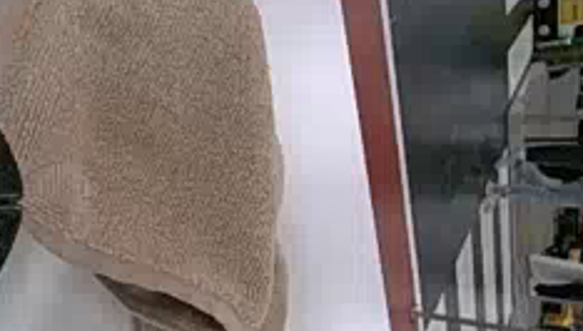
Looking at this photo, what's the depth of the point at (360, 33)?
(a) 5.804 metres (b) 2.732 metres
(b)
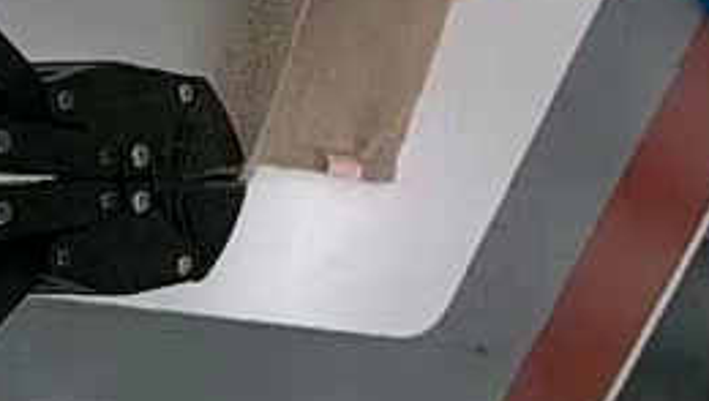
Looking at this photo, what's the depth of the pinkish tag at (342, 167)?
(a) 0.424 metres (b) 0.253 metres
(a)
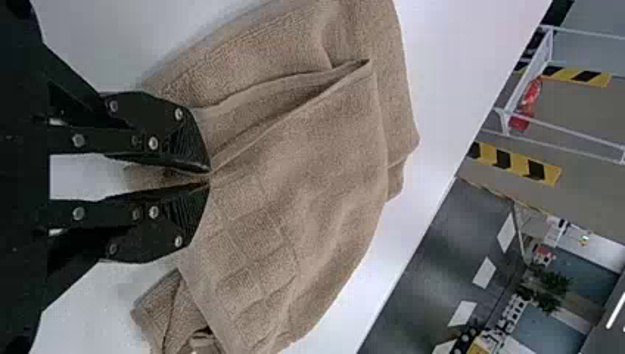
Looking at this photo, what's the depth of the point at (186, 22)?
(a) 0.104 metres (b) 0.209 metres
(b)
